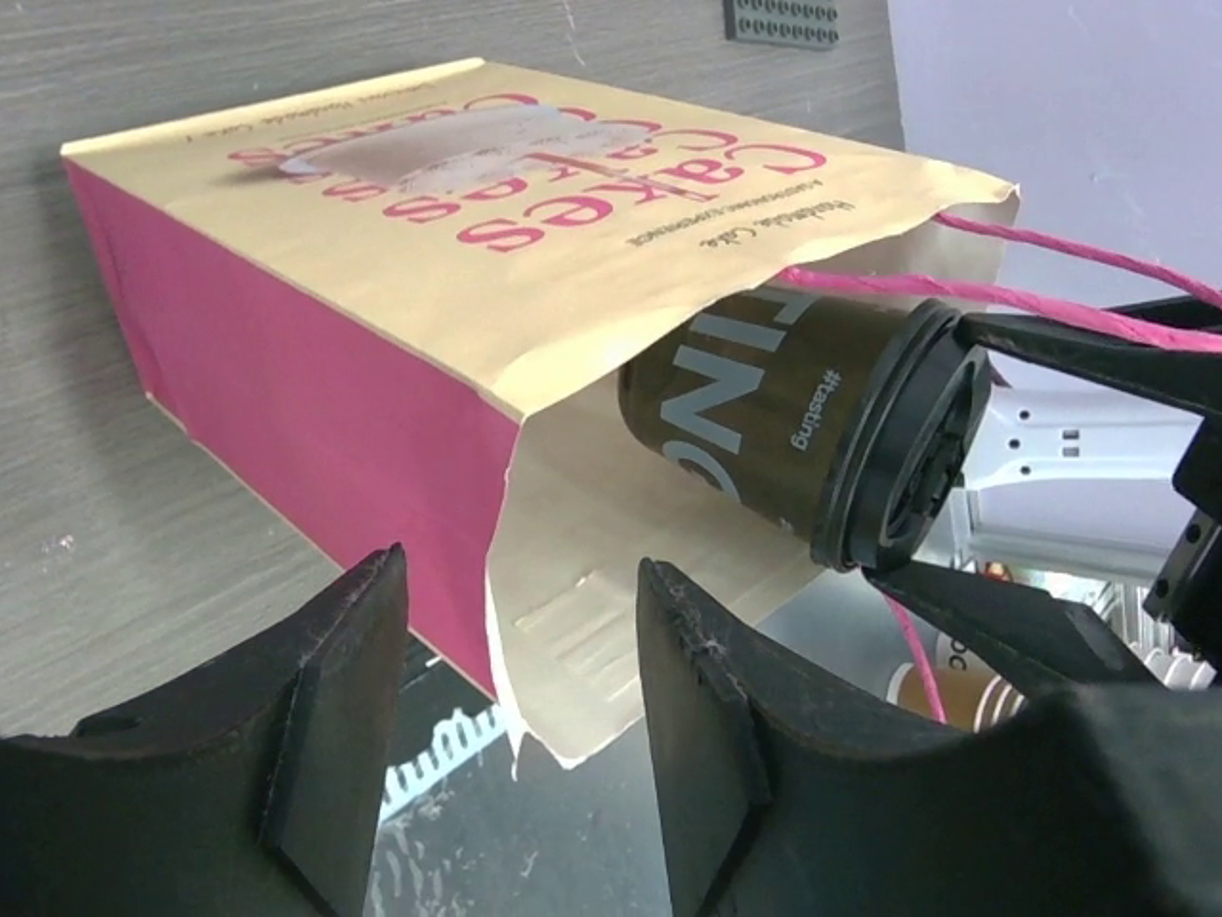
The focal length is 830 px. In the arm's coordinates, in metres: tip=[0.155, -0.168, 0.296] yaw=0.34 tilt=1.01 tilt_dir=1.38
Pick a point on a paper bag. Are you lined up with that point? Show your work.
Paper bag: at (400, 249)
Where the gripper would land if lowered vertically: (135, 478)
Gap right in the picture ≈ 0.016 m
Gap up in the picture ≈ 0.070 m
Picture right, in the arm's axes = (cos(yaw), sin(yaw)) = (cos(0.34), sin(0.34)) = (0.943, 0.333)
Picture up, in the arm's axes = (-sin(yaw), cos(yaw)) = (-0.333, 0.943)
Move = gap right × picture right + gap up × picture up = 0.016 × (0.943, 0.333) + 0.070 × (-0.333, 0.943) = (-0.008, 0.071) m
Target = tip + move = (0.155, -0.168) + (-0.008, 0.071) = (0.147, -0.097) m
Length of the move = √((-0.008)² + 0.071²) = 0.071 m
Lined up (within 0.02 m)? 0.071 ≥ 0.02, so no
